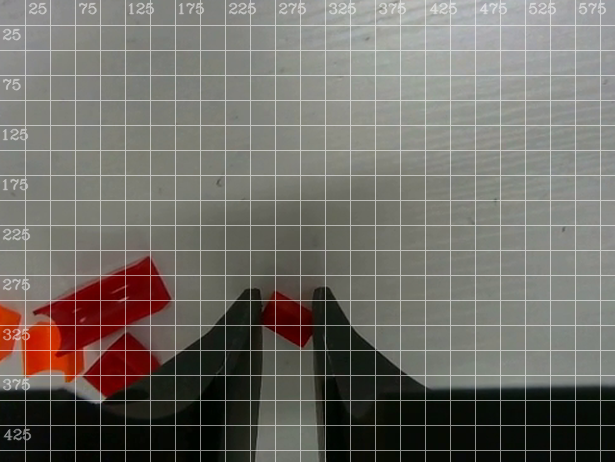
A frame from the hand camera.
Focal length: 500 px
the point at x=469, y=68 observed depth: 0.133 m.
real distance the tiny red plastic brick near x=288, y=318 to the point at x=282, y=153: 0.050 m.
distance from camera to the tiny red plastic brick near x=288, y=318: 0.152 m.
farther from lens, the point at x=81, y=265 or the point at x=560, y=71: The point at x=81, y=265.
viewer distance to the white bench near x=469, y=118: 0.136 m.
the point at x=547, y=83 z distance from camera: 0.132 m.
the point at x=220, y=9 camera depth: 0.137 m.
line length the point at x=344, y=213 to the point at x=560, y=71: 0.069 m.
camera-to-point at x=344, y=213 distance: 0.146 m.
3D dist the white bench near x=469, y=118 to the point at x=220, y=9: 0.074 m.
